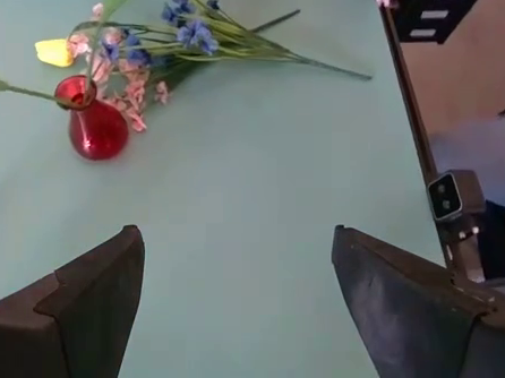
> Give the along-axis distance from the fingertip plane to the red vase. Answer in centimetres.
30.0 centimetres.
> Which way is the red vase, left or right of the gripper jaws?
Left.
